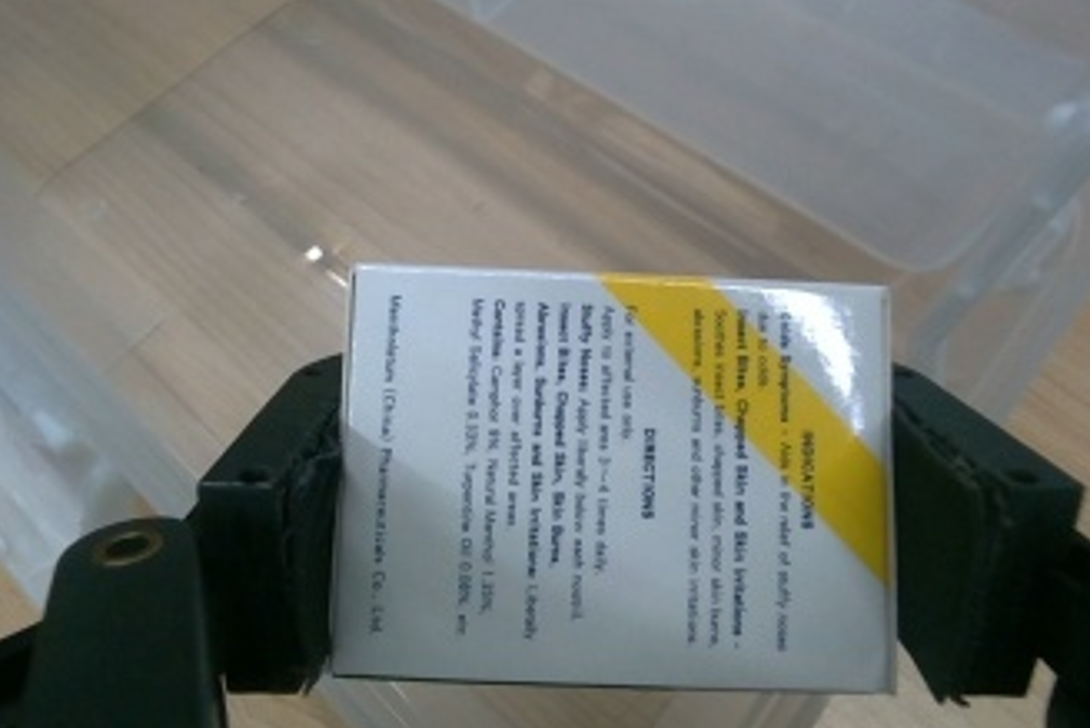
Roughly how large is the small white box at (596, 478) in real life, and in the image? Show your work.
Physical size ≈ 6.0 cm
Opposite edges: (346, 470), (887, 489)
Size in pixels = √((887 - 346)² + (489 - 470)²) = 541 px
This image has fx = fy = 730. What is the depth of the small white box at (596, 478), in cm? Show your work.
Depth = focal length × physical size / size in pixels = 730 × 6.0 / 541 = 8.1 cm
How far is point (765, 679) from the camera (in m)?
0.076
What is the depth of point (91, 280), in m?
0.270
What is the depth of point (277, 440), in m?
0.074
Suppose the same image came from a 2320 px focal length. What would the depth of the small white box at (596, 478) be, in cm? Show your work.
Depth = focal length × physical size / size in pixels = 2320 × 6.0 / 541 = 25.7 cm
